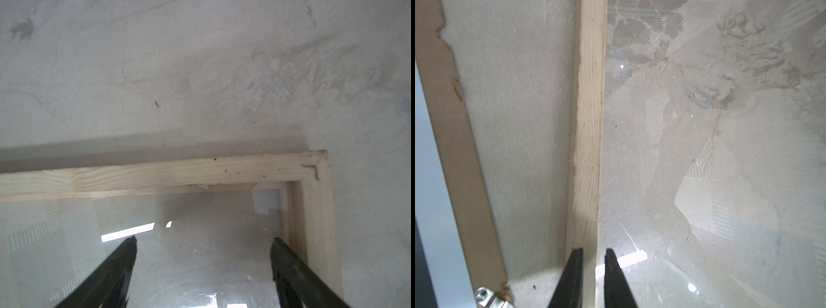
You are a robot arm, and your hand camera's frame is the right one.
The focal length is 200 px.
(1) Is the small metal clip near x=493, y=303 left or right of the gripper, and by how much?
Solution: Roughly 54 millimetres to the left for the small metal clip near x=493, y=303.
